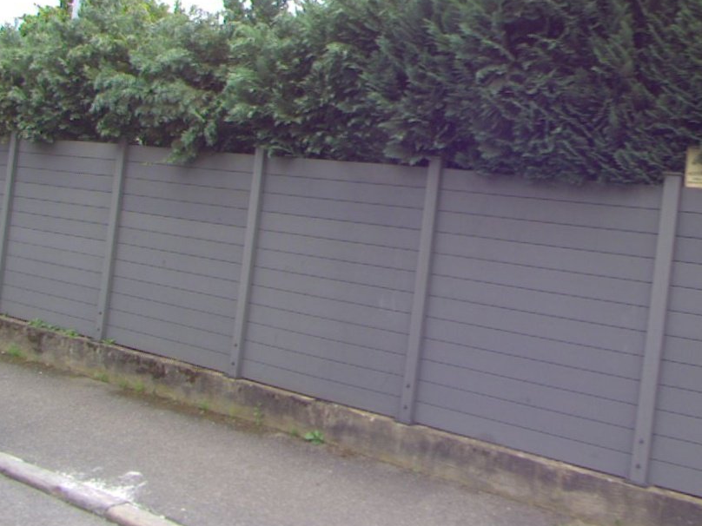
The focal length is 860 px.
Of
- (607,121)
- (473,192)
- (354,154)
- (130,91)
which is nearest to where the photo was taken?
(607,121)

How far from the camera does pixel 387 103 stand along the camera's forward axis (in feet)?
20.1

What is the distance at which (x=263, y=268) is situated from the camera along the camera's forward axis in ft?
23.9

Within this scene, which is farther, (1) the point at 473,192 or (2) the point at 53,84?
(2) the point at 53,84

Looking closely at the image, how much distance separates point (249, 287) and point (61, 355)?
2471 millimetres

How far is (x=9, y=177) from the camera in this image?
379 inches

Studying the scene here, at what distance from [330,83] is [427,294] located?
1770 millimetres

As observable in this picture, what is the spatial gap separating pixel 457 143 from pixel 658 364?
7.06ft

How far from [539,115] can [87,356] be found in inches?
200

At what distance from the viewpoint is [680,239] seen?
5.01 metres

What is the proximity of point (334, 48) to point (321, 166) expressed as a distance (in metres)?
0.97

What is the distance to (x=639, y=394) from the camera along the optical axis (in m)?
5.12

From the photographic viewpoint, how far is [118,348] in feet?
27.3

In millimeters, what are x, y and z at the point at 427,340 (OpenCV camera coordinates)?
(566, 541, 6209)

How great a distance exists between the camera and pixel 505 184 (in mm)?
5862

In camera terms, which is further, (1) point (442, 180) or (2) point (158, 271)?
(2) point (158, 271)

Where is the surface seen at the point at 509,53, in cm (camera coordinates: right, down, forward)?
(101, -129, 538)

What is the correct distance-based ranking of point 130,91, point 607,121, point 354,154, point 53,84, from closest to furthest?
1. point 607,121
2. point 354,154
3. point 130,91
4. point 53,84

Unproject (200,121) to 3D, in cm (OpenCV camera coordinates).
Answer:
(-125, -117, 762)

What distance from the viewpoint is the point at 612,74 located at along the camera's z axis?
16.7 ft

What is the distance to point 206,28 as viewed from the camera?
7914 millimetres

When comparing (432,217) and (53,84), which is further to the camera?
(53,84)

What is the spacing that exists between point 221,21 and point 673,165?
5645 mm
